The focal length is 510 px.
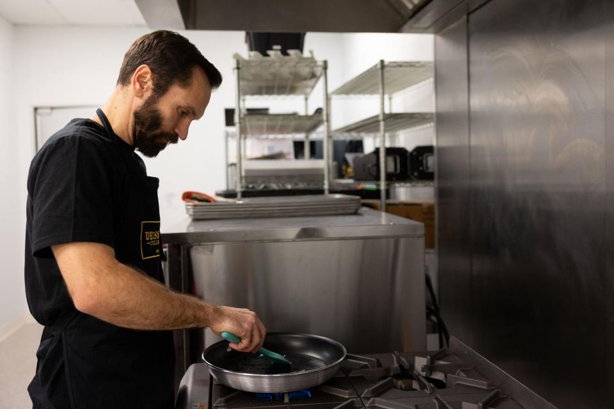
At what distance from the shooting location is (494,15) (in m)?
1.30

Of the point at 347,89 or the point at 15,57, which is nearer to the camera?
the point at 347,89

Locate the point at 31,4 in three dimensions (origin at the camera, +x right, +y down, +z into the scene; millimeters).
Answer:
(-2401, -1743, 4438)

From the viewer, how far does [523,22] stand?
116 centimetres

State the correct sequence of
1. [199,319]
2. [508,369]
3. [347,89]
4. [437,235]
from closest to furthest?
[199,319], [508,369], [437,235], [347,89]

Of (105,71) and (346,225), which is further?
(105,71)

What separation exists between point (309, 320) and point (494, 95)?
2.50 feet

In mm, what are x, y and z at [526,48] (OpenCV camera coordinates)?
(496, -352, 1149)

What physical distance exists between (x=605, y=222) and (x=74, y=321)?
979 millimetres

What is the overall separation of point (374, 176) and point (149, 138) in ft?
5.35

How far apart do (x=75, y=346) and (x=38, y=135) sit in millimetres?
4786

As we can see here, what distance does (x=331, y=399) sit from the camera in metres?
0.86

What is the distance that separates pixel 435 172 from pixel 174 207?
3923 millimetres

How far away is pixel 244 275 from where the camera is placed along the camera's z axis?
1.34 metres

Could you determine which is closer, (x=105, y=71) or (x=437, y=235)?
(x=437, y=235)

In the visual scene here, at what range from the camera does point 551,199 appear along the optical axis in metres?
1.06

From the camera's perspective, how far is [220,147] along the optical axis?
5238 mm

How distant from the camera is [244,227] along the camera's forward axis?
4.49 ft

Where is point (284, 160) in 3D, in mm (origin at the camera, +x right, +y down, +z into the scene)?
(-128, -259, 2959)

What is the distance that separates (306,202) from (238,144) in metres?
0.97

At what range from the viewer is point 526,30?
3.76 feet

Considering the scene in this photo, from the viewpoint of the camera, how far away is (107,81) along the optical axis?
16.7 ft

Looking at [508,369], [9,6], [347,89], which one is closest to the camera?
[508,369]
